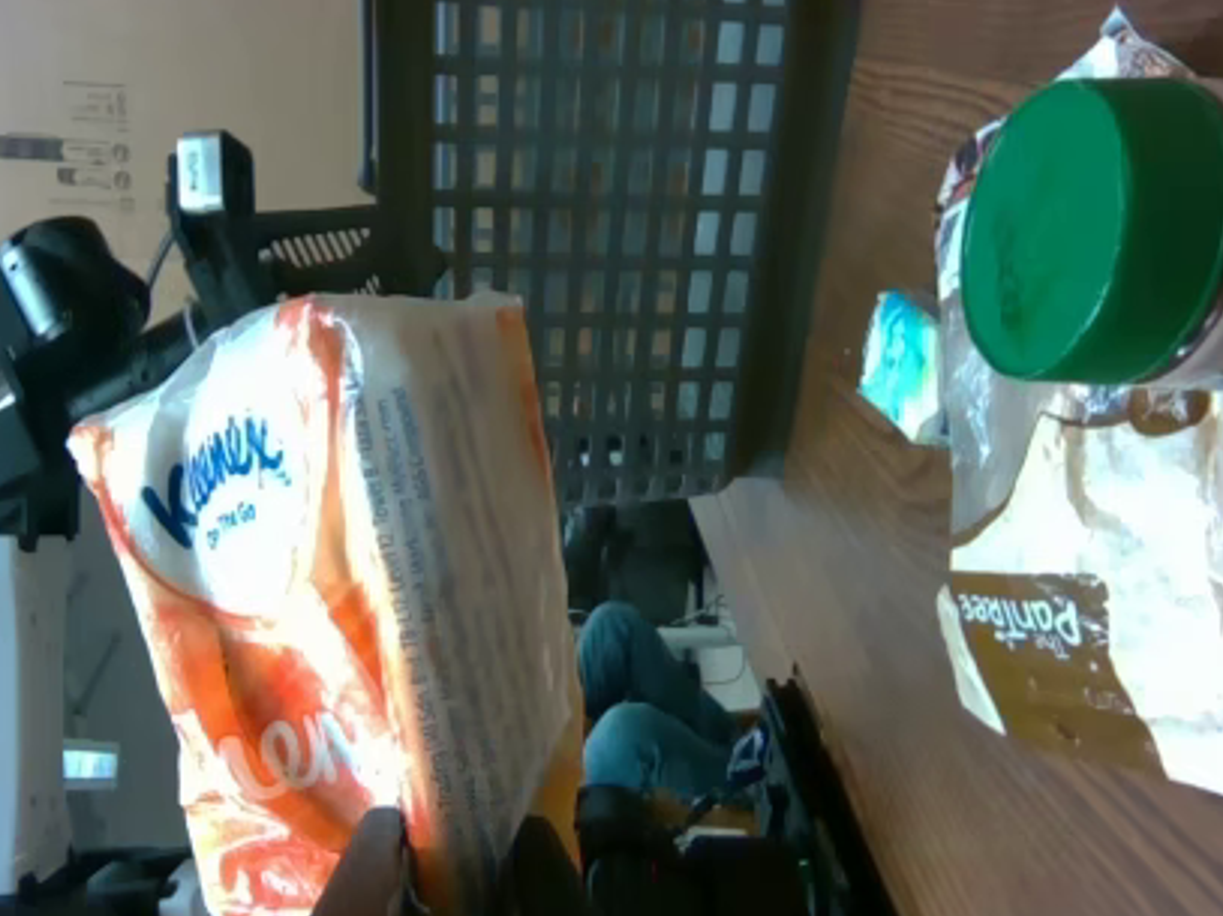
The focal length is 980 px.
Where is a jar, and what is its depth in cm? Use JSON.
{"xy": [1212, 223], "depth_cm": 18.7}
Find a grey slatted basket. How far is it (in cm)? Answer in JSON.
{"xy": [611, 118], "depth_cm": 56.4}
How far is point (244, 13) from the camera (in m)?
0.903
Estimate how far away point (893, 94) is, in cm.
48.4
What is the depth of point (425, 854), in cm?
8.5
